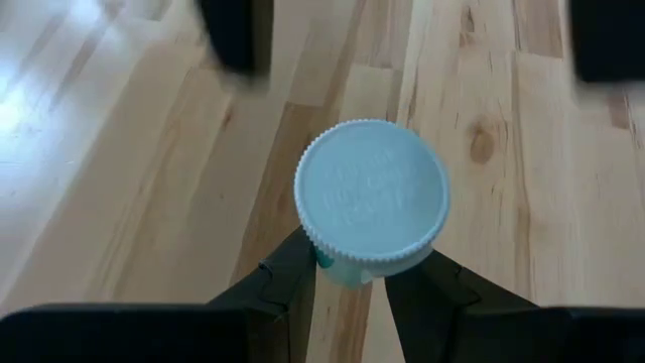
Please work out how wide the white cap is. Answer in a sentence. I'd estimate 28 millimeters.
